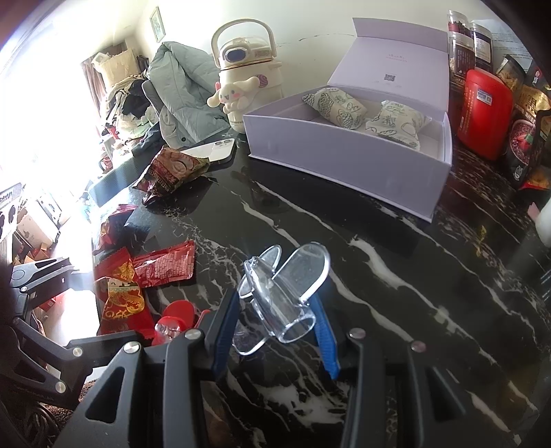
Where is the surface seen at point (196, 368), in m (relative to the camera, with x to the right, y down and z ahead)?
(-0.027, 0.046, 0.061)

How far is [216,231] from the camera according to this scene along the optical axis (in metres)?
0.18

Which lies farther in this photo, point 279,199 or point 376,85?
point 376,85

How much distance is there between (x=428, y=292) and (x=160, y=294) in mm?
202

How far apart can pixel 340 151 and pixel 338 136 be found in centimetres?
1.5

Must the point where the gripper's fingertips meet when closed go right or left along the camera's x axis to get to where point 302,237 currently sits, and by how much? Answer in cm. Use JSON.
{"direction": "right", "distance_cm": 2.2}

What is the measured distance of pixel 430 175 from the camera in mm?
126

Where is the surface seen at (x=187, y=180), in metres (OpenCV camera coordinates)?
(-0.106, -0.072, 0.240)

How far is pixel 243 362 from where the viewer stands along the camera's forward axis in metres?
0.11

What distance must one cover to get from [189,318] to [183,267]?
5.2cm

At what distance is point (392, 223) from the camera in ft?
0.52

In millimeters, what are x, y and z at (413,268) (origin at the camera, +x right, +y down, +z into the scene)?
(102, 22, 129)

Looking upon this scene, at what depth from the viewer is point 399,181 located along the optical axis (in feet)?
0.50

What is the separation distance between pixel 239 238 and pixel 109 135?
9.665 feet

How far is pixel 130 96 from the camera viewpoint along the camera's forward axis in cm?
141.0

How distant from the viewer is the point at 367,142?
0.15 meters

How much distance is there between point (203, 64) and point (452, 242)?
0.96m

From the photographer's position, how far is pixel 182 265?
0.16 meters

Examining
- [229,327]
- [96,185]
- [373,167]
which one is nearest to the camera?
[229,327]

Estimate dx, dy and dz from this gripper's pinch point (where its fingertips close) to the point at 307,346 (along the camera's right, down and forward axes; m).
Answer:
(0.019, 0.026, -0.018)

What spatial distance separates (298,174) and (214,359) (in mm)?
198

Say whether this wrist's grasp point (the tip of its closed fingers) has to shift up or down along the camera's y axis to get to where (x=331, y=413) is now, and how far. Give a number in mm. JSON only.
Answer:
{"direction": "down", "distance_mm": 58}

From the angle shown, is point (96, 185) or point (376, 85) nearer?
point (376, 85)

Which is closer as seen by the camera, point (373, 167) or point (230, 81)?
point (373, 167)

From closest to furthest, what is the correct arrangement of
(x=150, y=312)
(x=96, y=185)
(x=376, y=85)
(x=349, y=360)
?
(x=349, y=360) < (x=150, y=312) < (x=376, y=85) < (x=96, y=185)

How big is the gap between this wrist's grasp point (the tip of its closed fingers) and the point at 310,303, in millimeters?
31

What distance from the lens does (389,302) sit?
4.67 inches
